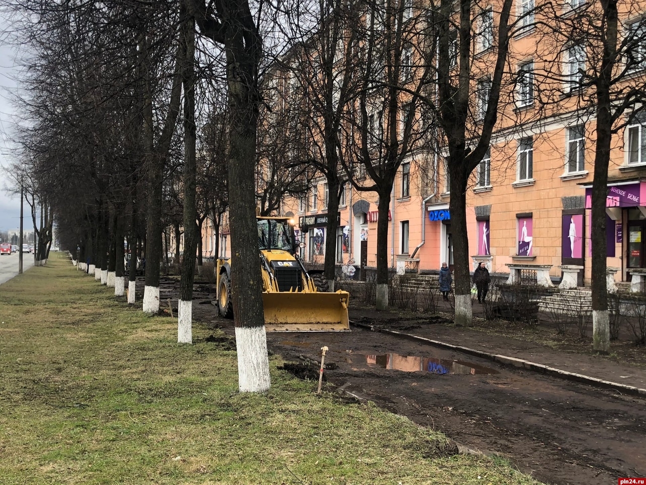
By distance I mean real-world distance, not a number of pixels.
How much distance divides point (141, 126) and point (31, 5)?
5212 millimetres

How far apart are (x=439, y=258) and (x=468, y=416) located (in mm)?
24414

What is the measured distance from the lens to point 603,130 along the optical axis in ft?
33.1

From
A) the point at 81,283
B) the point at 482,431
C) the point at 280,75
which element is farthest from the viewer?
the point at 81,283

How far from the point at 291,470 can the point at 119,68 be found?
6.40 m

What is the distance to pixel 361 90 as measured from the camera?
41.1ft

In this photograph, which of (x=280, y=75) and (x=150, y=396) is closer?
(x=150, y=396)

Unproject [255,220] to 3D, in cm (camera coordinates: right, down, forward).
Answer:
(-86, -28, 703)

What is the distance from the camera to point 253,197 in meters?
7.02

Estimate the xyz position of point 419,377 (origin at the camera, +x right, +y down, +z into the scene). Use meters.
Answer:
(1.52, 2.12, 8.59)

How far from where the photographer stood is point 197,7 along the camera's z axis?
6.83 metres

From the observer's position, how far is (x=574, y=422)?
628 centimetres

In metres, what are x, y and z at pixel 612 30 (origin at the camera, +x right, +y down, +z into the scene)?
(5.26, -3.86, 9.95)

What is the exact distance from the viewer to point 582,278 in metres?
20.9

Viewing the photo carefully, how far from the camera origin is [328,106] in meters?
12.0

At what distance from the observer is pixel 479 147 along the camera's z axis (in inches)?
542

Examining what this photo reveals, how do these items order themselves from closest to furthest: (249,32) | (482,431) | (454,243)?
1. (482,431)
2. (249,32)
3. (454,243)

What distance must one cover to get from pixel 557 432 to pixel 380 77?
1258 centimetres

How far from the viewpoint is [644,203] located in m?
18.4

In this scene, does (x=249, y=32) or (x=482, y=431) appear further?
(x=249, y=32)

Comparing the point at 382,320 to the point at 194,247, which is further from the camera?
the point at 382,320

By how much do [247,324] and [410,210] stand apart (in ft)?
86.4

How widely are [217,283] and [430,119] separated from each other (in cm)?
826
